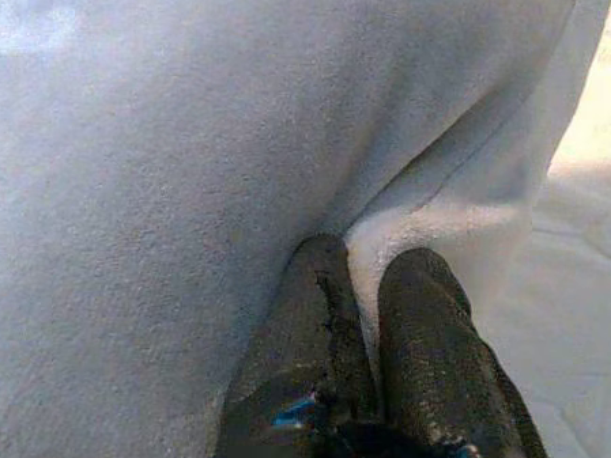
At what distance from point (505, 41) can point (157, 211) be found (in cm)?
7.8

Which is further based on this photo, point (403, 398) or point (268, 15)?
point (268, 15)

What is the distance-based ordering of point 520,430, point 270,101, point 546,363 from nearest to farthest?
point 520,430
point 270,101
point 546,363

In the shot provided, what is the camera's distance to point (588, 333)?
297mm

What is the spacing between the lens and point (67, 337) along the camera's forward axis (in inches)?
2.87

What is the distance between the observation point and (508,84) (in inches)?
4.52

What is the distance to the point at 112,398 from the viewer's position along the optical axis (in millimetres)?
73

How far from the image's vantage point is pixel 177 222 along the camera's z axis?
0.079m

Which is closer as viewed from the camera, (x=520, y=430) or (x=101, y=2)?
(x=520, y=430)

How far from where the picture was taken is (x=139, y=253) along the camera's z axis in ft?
0.254

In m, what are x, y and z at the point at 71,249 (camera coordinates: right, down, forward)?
(-0.032, 0.003, 0.076)

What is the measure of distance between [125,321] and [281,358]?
0.023 m

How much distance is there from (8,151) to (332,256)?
5.3 cm

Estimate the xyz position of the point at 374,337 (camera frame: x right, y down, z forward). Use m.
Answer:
(0.010, 0.015, 0.077)

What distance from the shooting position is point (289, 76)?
0.293 feet

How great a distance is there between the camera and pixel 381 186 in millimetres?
101

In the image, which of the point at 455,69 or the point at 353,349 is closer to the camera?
the point at 353,349

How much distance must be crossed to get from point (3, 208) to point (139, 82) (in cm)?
2.7

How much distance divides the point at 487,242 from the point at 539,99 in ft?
0.124

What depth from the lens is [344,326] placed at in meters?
0.071

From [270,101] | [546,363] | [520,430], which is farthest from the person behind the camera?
[546,363]

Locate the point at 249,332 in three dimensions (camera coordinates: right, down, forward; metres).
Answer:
(-0.008, 0.016, 0.084)
